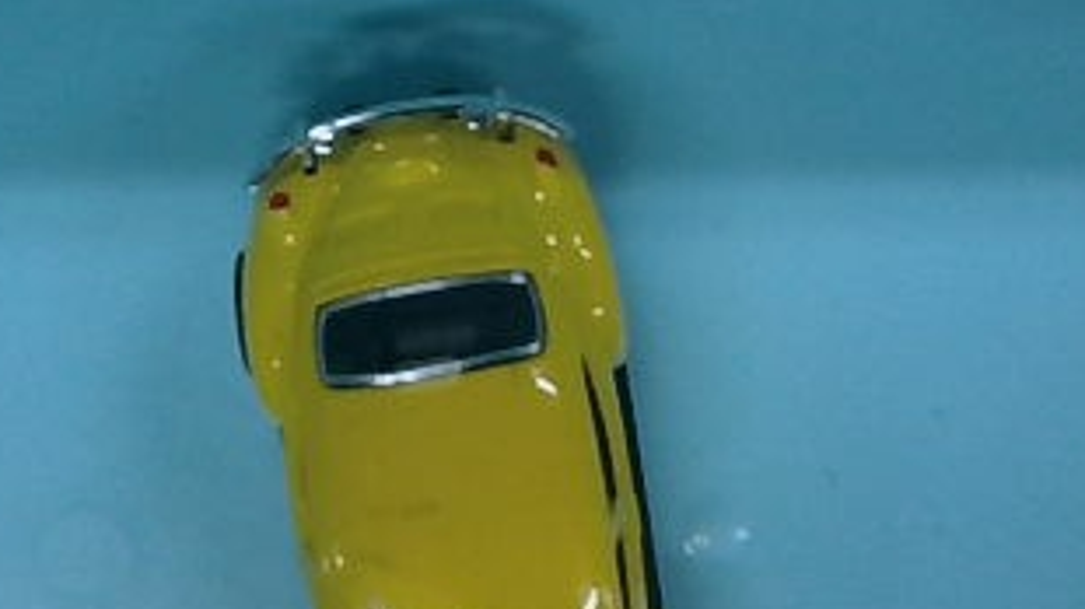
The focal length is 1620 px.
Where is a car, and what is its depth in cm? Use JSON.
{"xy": [425, 271], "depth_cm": 18.5}
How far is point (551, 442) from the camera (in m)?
0.186
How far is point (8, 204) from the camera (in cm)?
21.3
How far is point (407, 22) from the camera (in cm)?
21.0
